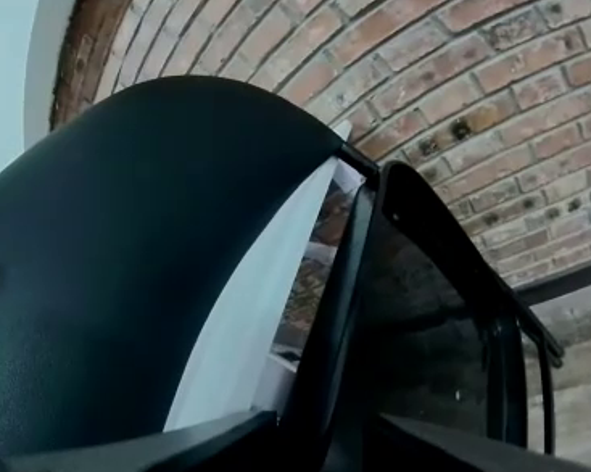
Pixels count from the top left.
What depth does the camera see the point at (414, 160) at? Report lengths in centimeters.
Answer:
47.6 centimeters
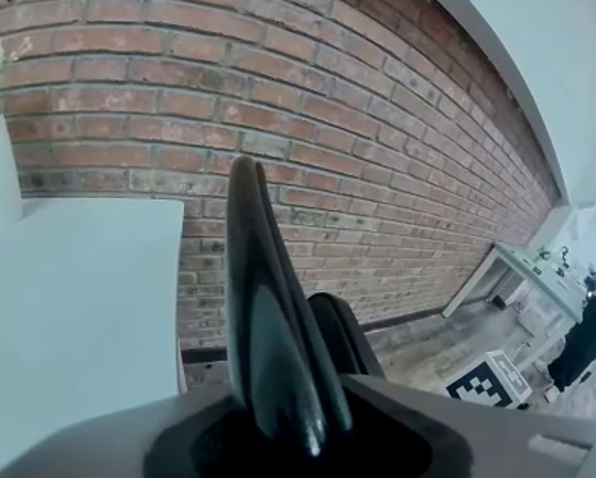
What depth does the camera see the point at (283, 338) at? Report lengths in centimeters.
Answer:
7.5 centimeters
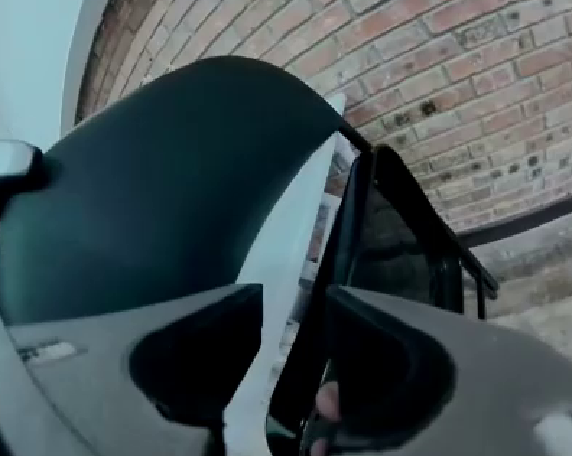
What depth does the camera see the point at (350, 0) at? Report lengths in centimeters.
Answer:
28.5 centimeters
